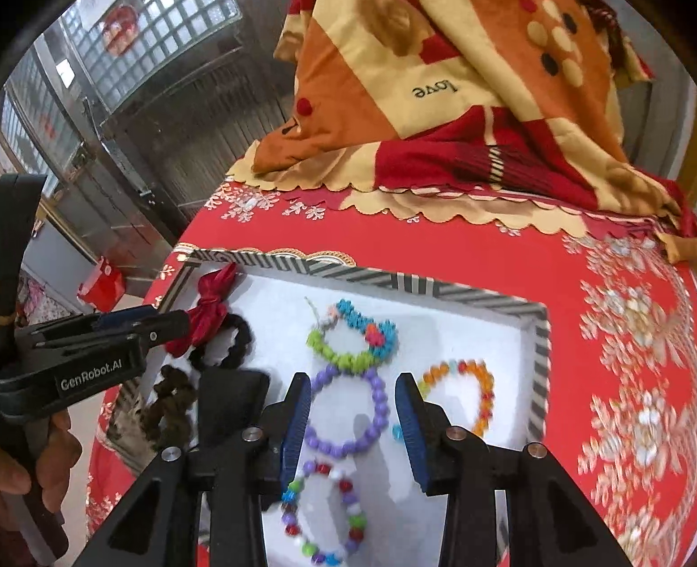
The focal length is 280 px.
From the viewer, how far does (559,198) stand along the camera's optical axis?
23.9cm

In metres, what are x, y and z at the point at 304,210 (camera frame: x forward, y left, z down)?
(0.315, 0.051, -0.087)

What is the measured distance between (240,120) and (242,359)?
0.633 m

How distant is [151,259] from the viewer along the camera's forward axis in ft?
4.206

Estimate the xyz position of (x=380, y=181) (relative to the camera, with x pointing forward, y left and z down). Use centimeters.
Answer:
(29.6, -3.5, -11.6)

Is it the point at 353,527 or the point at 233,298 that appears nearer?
the point at 353,527

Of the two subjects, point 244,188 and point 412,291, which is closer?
point 412,291

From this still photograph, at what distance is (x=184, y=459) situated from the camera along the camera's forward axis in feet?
0.196

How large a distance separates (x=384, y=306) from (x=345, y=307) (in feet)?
0.098

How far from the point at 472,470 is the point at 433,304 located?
148mm

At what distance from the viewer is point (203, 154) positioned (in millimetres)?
692

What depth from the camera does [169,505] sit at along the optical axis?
1.58 inches

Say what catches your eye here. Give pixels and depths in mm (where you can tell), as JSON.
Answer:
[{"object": "folded orange blanket", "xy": [436, 83], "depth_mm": 279}, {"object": "black scrunchie", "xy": [232, 343], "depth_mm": 225}, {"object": "purple bead bracelet", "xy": [346, 410]}, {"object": "striped-rimmed tray", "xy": [541, 352], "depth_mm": 140}, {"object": "brown scrunchie", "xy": [171, 406], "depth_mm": 181}, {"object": "red flowered bedspread", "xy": [458, 249], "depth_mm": 237}]

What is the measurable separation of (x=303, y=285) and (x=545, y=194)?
28.4 cm

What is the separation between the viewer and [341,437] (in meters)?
0.164

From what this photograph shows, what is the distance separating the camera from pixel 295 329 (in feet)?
0.720

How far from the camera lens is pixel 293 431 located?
84mm

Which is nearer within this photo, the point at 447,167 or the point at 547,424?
the point at 547,424
